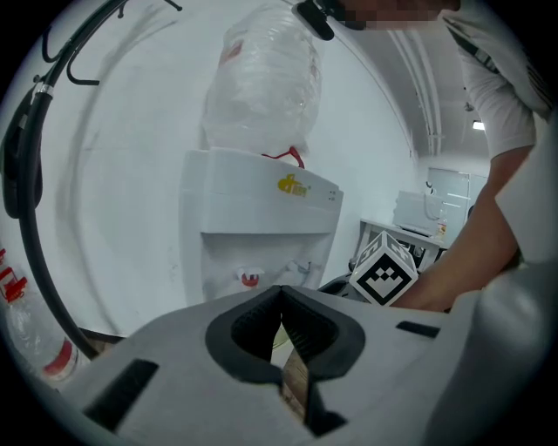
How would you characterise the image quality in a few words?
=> Fisheye distortion with dark corners
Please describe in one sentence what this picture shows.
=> A wide-angle view over a gripper shows a white water dispenser with a large clear bottle on top, beside a person in a white short-sleeved top and a cube bearing a black-and-white marker.
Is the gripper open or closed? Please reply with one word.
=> Closed
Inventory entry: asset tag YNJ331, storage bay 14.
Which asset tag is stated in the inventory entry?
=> YNJ331
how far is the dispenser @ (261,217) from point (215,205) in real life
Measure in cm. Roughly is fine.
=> 6 centimetres
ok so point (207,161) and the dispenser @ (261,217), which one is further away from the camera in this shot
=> The dispenser @ (261,217)
